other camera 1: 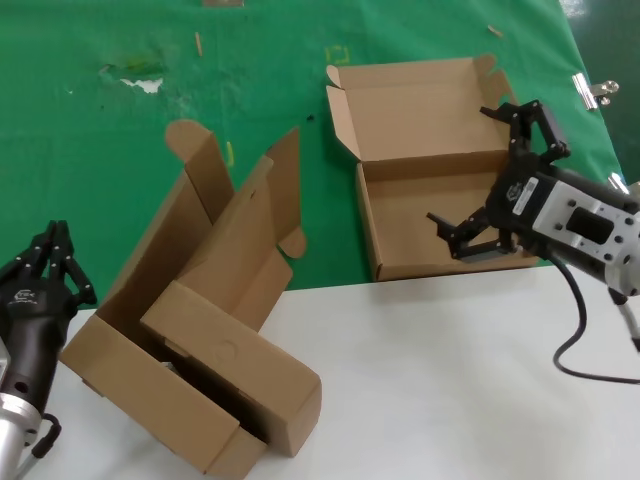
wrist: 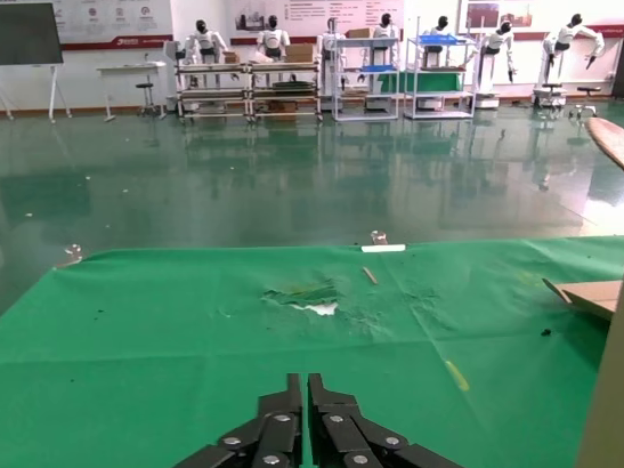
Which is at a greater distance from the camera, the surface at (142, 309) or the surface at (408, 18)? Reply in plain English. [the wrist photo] The surface at (408, 18), by depth.
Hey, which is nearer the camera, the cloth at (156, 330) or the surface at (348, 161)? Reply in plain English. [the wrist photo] The cloth at (156, 330) is closest.
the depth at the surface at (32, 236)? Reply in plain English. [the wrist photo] The surface at (32, 236) sits about 2.31 meters away.
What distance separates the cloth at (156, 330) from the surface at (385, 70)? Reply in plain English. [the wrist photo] About 4.88 meters apart.
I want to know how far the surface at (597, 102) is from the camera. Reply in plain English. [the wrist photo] About 5.66 meters from the camera.
